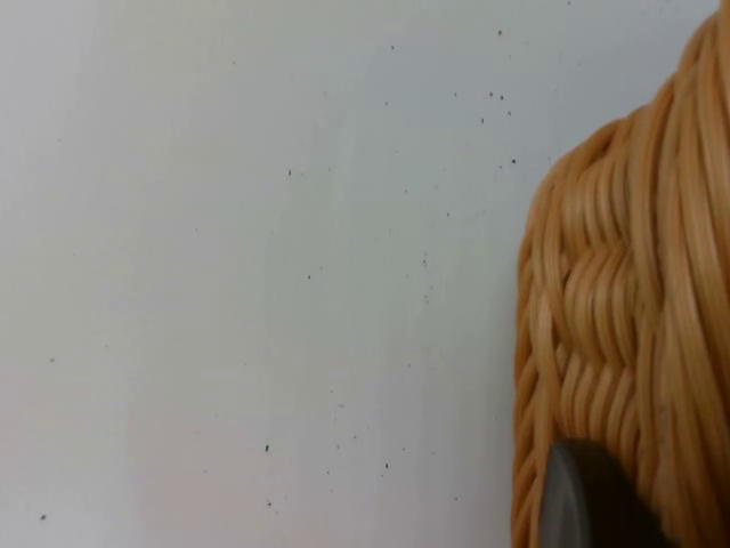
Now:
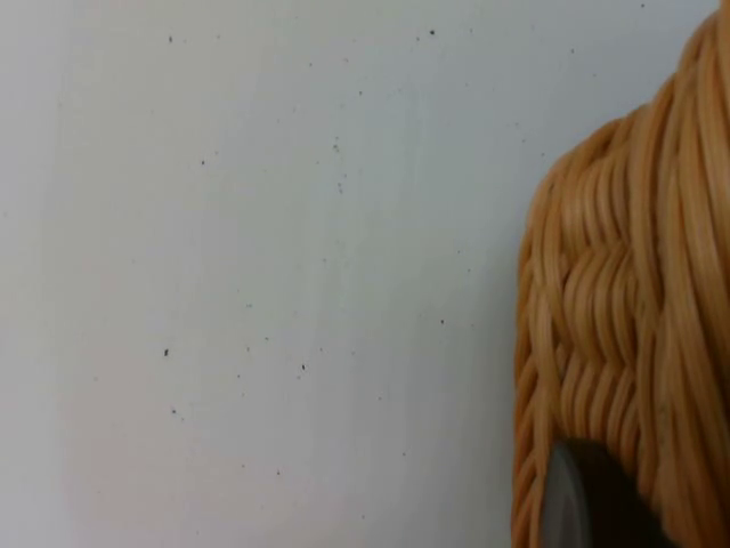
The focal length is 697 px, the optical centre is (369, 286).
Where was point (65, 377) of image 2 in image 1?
[181, 468]
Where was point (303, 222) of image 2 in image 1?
[394, 330]
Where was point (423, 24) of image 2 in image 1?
[507, 155]
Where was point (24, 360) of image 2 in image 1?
[148, 451]
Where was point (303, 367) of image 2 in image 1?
[389, 466]
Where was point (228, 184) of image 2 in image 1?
[330, 295]
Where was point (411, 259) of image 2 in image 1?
[491, 367]
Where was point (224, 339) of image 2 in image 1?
[318, 437]
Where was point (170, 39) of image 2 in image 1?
[289, 171]
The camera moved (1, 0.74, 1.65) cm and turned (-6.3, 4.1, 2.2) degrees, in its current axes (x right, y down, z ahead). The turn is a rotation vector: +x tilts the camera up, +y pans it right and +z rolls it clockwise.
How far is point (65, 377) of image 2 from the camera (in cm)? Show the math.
In image 1: (181, 468)
Lens distortion: small
Corrected for the turn = (181, 468) rotated by (6.3, -4.1, -2.2) degrees = (137, 399)
Shift in x = 137 − 65 = 72 px
Pixels from centre = 137 − 369 = -232 px
Depth = (focal length × move right − pixels from centre × move ahead) / shift = (697 × 1 − (-232) × 1.65) / 72 = (697 − (-382.8)) / 72 = 1079.8 / 72 = 15.0 cm
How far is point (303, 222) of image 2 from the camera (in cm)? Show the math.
In image 1: (394, 330)
Lens distortion: small
Corrected for the turn = (394, 330) rotated by (6.3, -4.1, -2.2) degrees = (344, 253)
Shift in x = 344 − 303 = 41 px
Pixels from centre = 344 − 369 = -25 px
Depth = (focal length × move right − pixels from centre × move ahead) / shift = (697 × 1 − (-25) × 1.65) / 41 = (697 − (-41.25)) / 41 = 738.25 / 41 = 18.0 cm
